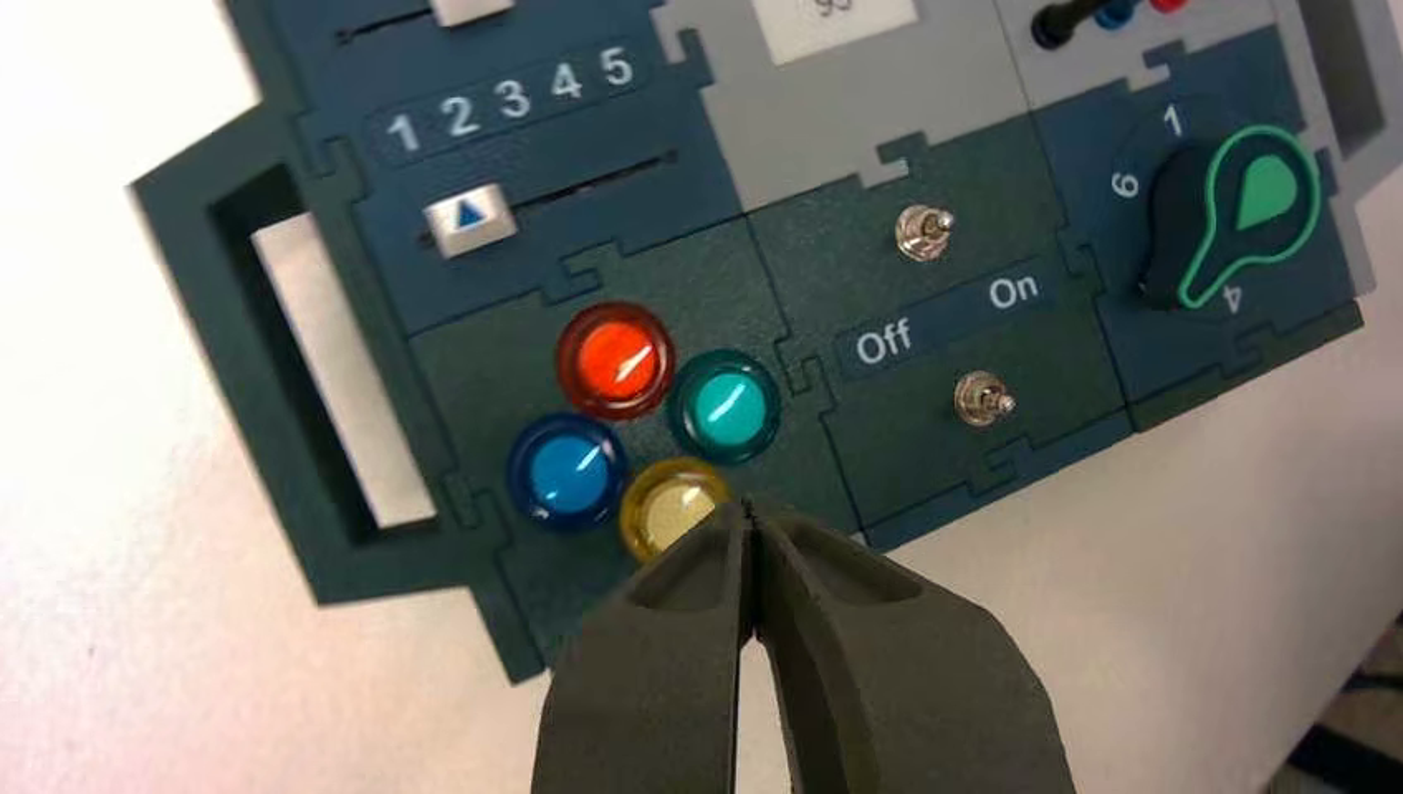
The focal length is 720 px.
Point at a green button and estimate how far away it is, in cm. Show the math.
Location: (728, 406)
Edge pixels: (692, 409), (768, 409)
Size in pixels = 768 - 692 = 76 px
True size ≈ 2.1 cm
Distance from the camera = focal length * true size / size in pixels = 720 * 2.1 / 76 = 19.9 cm
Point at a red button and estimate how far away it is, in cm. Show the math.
Location: (616, 346)
Edge pixels: (558, 360), (672, 360)
Size in pixels = 672 - 558 = 114 px
True size ≈ 3.1 cm
Distance from the camera = focal length * true size / size in pixels = 720 * 3.1 / 114 = 19.6 cm
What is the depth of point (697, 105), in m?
0.202
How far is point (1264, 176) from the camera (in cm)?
21.5
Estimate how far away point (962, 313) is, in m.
0.219
